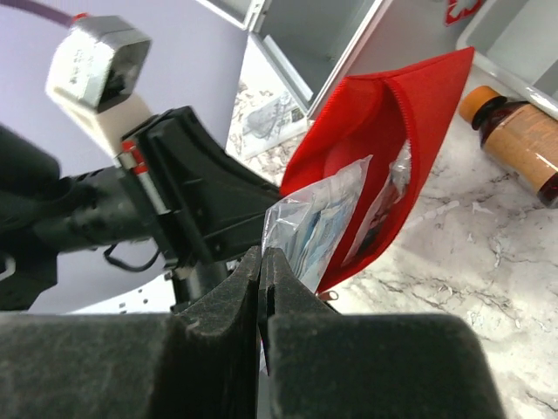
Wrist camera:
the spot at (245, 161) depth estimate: 0.604 meters
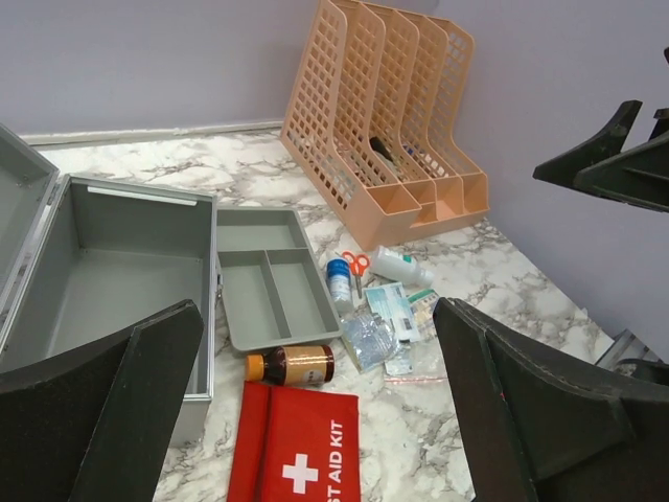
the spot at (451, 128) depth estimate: 0.884 meters
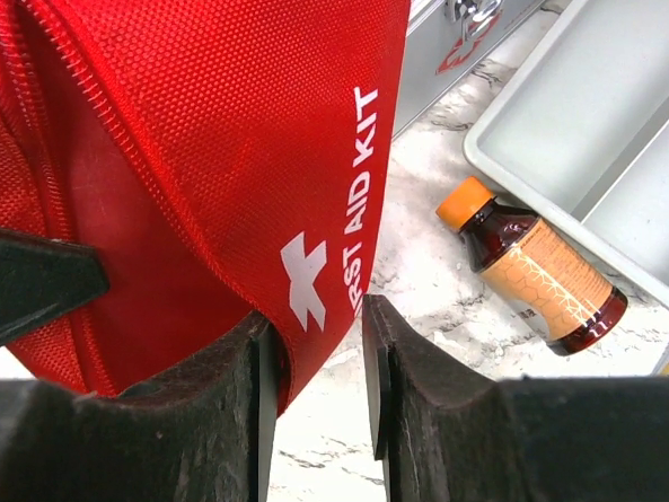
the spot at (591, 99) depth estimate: 0.240 meters
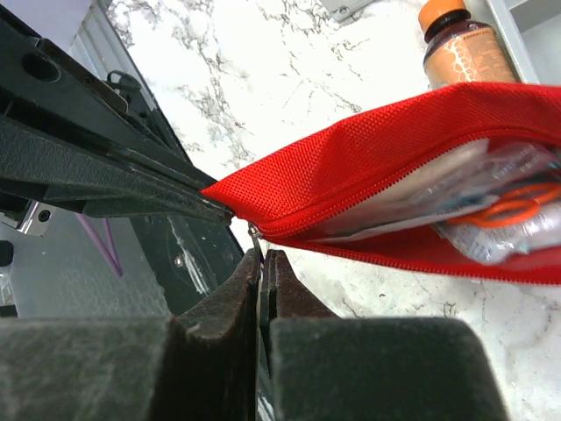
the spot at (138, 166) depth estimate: 0.125 meters
